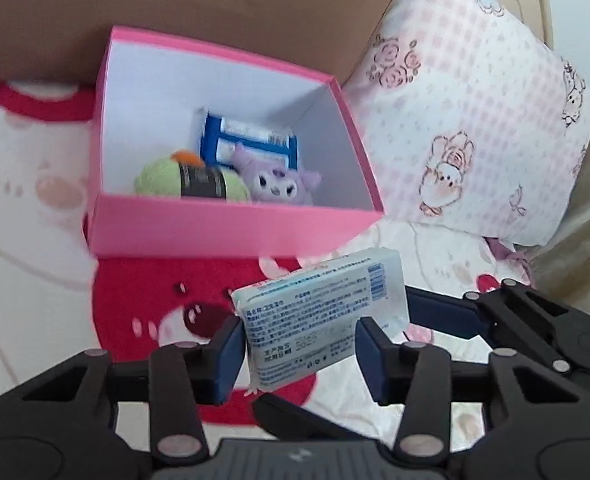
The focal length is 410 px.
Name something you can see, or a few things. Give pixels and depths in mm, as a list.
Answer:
- pink checked pillow (471, 121): 572 mm
- purple plush (277, 179): 449 mm
- blue packet (247, 140): 485 mm
- white tissue pack (322, 315): 155 mm
- green yarn ball (189, 179): 356 mm
- pink box (233, 235): 376 mm

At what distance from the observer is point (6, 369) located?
0.256 metres

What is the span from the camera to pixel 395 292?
0.562 feet

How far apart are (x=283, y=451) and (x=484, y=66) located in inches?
24.77

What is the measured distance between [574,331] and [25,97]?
1.716ft

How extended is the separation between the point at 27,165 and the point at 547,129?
804 mm

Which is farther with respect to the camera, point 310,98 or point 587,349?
point 310,98

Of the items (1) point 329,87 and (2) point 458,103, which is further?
(2) point 458,103

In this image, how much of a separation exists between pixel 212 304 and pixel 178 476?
34.1 centimetres

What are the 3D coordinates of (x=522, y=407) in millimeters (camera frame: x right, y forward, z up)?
(44, 66, -33)

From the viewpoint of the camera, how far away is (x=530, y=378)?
81 millimetres

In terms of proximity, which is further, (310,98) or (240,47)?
(310,98)

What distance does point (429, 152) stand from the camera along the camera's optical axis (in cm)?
56.2

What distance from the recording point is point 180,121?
1.545 feet

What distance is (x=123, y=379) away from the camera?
0.297 ft

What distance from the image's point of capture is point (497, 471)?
0.051m

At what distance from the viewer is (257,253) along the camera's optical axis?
436 millimetres

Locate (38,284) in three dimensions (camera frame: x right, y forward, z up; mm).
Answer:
(-221, 307, -39)
